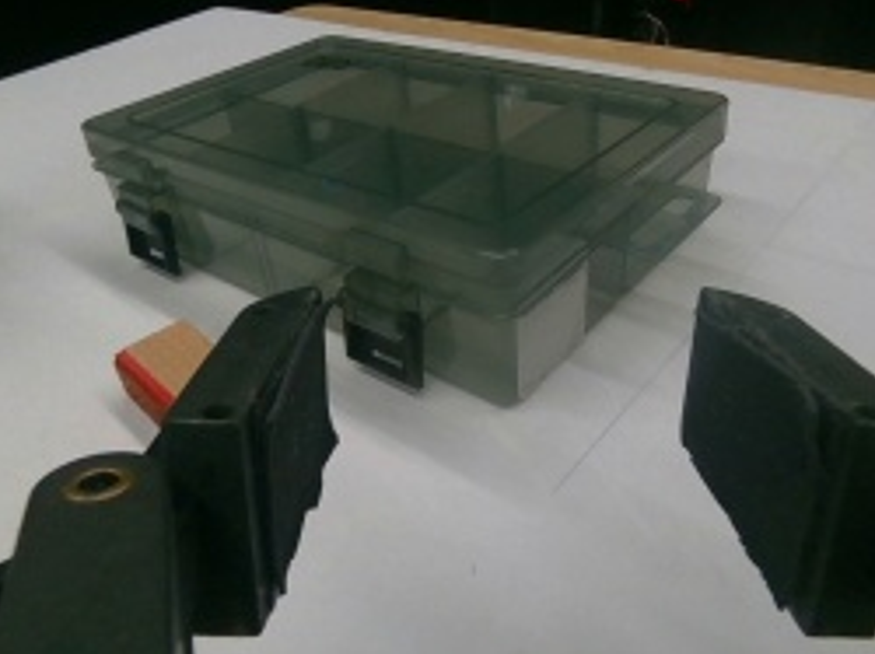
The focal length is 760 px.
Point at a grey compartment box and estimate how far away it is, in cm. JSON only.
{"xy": [467, 190], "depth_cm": 23.2}
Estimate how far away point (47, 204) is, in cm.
33.8
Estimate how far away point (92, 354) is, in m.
0.243
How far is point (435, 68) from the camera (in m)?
0.320
